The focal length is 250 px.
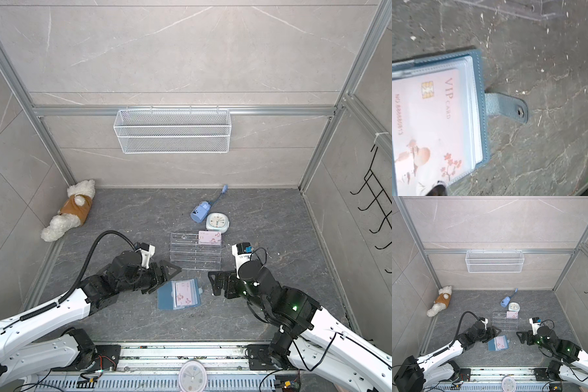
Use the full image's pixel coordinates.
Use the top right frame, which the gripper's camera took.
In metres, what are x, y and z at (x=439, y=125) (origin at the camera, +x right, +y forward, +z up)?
(-0.037, 0.219, -0.019)

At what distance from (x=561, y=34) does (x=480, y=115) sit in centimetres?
16.0

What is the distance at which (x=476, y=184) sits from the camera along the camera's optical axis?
0.270 meters

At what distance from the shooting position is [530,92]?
302 millimetres

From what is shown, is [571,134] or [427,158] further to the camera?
[571,134]

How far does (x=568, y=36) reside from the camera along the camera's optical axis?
0.335 m

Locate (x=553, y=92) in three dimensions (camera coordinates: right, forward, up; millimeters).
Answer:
(86, 334, 7)

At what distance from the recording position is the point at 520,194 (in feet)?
1.045

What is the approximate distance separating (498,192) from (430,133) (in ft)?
0.383

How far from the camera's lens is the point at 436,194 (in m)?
0.097

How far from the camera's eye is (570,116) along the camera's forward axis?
370mm

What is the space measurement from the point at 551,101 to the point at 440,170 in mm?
167

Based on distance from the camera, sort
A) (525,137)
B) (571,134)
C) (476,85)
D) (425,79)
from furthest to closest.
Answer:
(571,134) → (525,137) → (476,85) → (425,79)

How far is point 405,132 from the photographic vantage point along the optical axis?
204 mm

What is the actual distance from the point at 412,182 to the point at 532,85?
6.03 inches

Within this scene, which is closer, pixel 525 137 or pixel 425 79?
pixel 425 79

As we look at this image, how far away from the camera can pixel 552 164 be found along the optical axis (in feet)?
1.170
